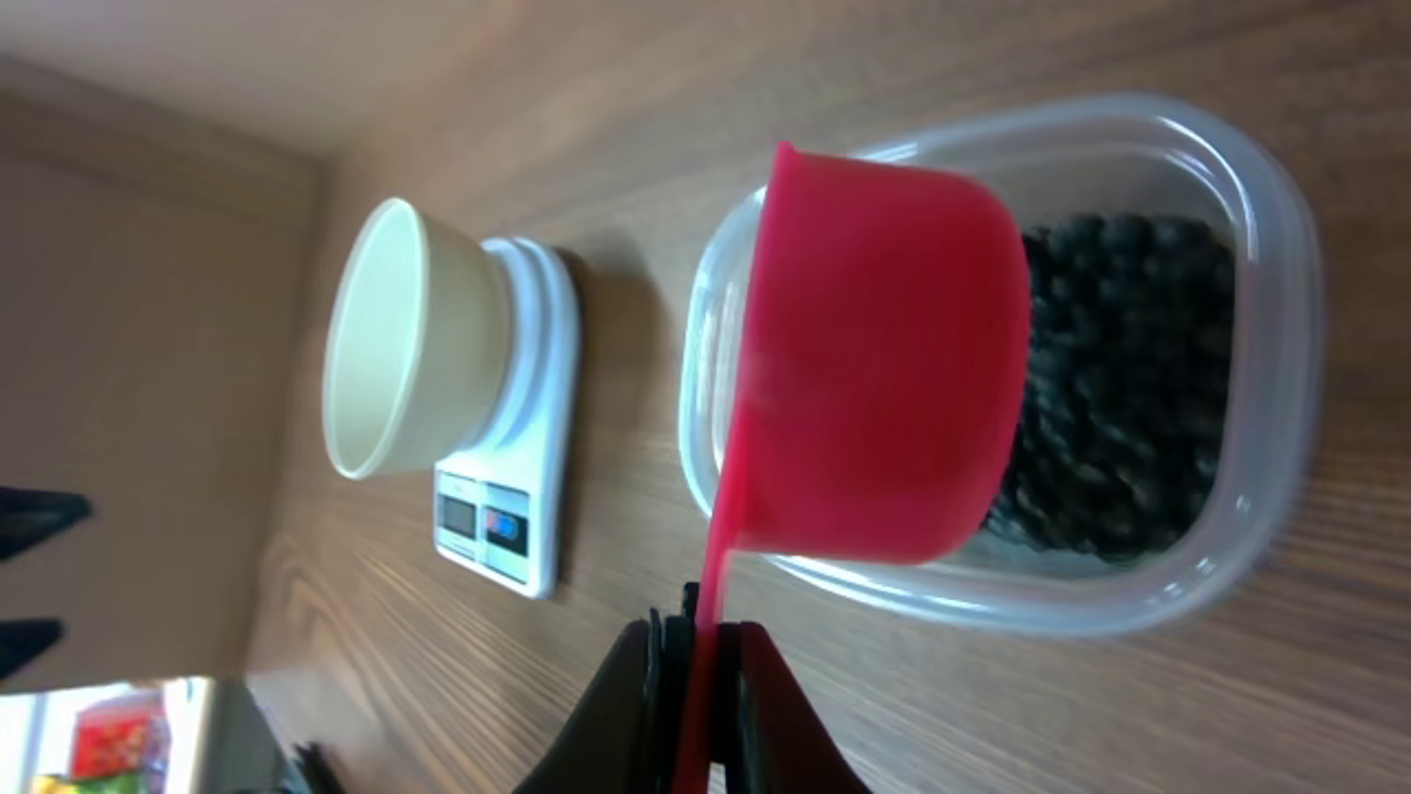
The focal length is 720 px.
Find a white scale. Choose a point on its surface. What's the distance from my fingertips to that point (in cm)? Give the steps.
Where the fingertips would meet: at (696, 658), depth ≈ 9.5 cm
White scale: at (501, 475), depth ≈ 44.8 cm
Ahead = object depth − fingertip depth = 44.8 − 9.5 = 35.3 cm
Right of the fingertips ≈ -12.3 cm
Down from the fingertips ≈ 1.5 cm
Distance = √(ahead² + right² + down²) = √(35.3² + (-12.3)² + 1.5²) = 37.4 cm
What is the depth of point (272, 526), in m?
1.029
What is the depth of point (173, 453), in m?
0.991
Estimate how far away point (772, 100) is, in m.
0.341
